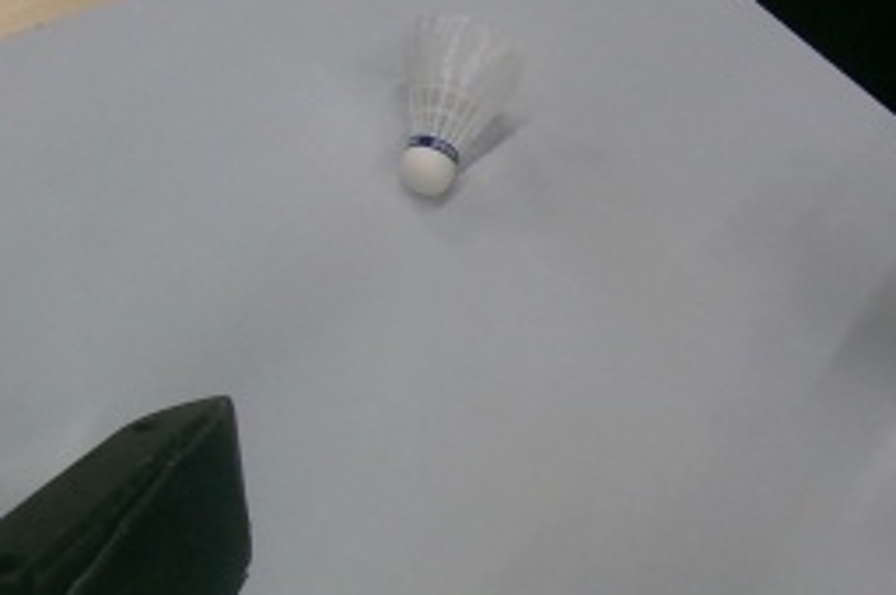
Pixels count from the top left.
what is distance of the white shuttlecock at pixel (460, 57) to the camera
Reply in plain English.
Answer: Its depth is about 360 mm.
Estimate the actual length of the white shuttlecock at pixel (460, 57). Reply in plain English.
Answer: It's about 67 mm long.
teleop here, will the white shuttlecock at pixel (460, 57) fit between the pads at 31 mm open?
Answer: no
